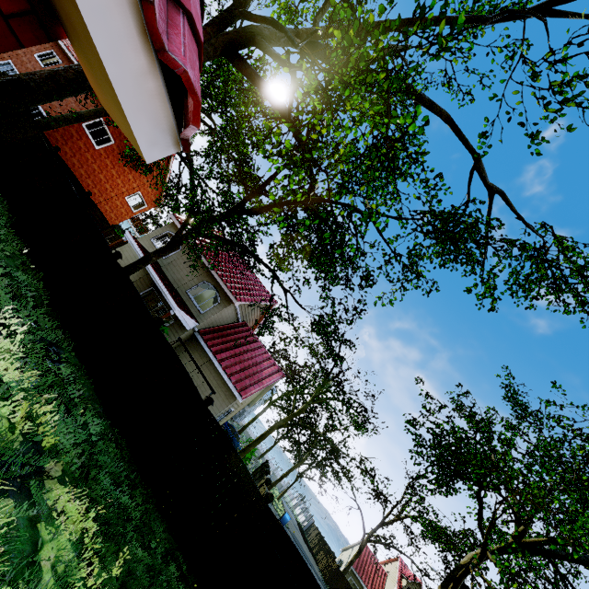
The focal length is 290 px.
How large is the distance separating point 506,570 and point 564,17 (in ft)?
51.4

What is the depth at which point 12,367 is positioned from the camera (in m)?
5.70

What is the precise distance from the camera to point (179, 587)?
20.6 feet

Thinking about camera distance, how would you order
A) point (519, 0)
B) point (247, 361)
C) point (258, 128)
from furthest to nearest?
point (258, 128) > point (247, 361) > point (519, 0)

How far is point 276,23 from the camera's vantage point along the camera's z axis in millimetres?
9195

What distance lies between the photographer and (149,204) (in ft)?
95.3

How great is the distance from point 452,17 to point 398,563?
58.6m

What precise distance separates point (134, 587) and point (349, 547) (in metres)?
53.4

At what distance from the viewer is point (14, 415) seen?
5012 millimetres

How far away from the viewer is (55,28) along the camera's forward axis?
142 centimetres

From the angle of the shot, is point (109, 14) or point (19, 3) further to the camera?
point (19, 3)

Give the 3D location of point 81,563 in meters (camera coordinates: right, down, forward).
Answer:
(-3.23, 4.08, 4.47)

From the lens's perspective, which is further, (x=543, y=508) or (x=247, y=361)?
(x=247, y=361)

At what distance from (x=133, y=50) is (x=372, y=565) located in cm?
5775

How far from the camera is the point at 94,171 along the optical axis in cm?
2341

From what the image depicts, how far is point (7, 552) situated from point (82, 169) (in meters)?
26.5

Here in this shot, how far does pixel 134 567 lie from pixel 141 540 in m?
0.76

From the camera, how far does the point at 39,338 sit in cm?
755

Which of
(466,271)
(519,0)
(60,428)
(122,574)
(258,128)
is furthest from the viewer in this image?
(258,128)

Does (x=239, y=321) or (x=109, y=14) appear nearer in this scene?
(x=109, y=14)

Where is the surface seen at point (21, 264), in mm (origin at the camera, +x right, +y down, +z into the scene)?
(-8614, -944, 9297)

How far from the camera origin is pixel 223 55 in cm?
1085

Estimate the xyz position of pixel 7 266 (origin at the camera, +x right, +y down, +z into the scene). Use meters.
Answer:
(-8.13, -0.80, 8.35)
